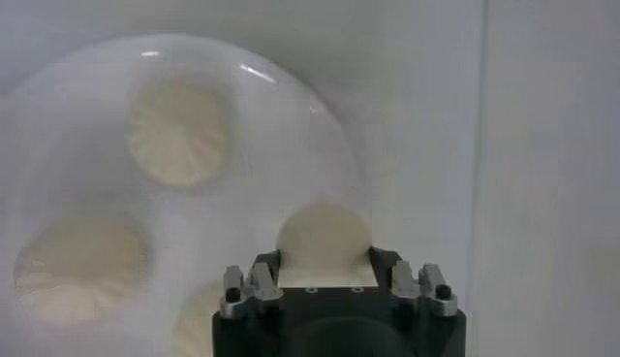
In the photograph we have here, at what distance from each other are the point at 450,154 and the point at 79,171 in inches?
13.64

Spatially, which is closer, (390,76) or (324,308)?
(324,308)

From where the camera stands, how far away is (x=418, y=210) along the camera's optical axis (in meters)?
0.337

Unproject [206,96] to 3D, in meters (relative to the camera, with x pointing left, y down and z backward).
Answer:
(0.085, -0.070, -0.255)

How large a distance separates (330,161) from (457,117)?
0.546 ft

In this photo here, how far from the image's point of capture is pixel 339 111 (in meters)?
0.297

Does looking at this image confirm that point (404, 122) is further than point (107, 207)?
Yes

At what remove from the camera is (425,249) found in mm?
340

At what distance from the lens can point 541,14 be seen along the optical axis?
1.118 ft

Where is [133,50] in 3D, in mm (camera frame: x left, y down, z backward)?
(128, -95, -226)

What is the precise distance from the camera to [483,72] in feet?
1.166

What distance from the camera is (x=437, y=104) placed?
0.343 m

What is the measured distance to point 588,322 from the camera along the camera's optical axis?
32.4 cm

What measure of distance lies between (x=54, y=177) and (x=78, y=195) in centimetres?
2.0

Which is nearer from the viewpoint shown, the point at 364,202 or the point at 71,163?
the point at 71,163

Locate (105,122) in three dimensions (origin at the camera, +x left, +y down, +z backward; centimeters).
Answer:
(15.4, -4.6, -23.5)

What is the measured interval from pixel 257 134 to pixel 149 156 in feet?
0.282

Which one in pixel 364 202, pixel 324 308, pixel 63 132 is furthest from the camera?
pixel 364 202

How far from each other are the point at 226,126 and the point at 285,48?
0.089m

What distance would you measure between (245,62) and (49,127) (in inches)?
5.79

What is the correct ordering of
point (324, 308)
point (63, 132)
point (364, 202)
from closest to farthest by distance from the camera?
point (324, 308) < point (63, 132) < point (364, 202)

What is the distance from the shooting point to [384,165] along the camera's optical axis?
1.041ft

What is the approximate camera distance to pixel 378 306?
0.151 metres
